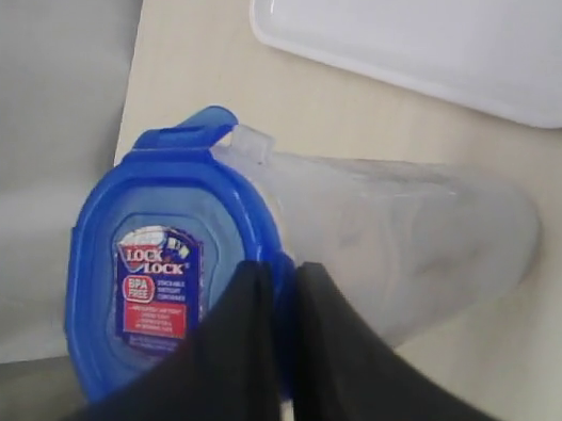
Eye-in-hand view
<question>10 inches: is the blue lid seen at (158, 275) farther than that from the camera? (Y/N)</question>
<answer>N</answer>
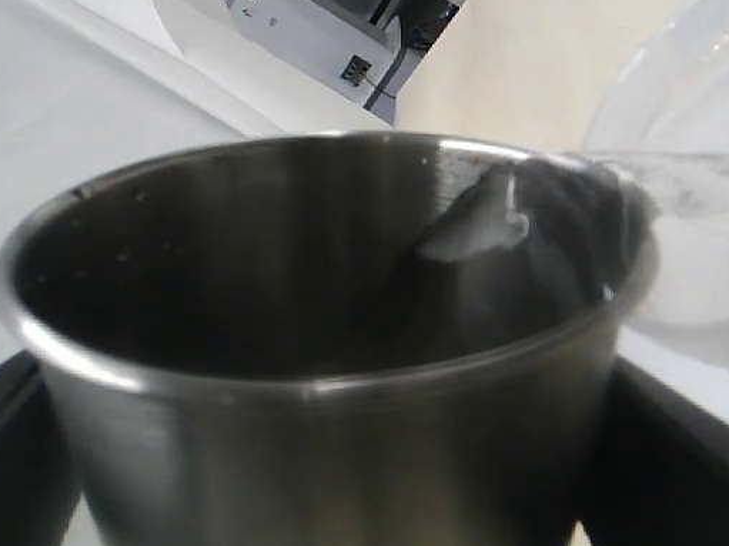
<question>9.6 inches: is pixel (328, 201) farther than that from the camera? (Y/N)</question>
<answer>N</answer>
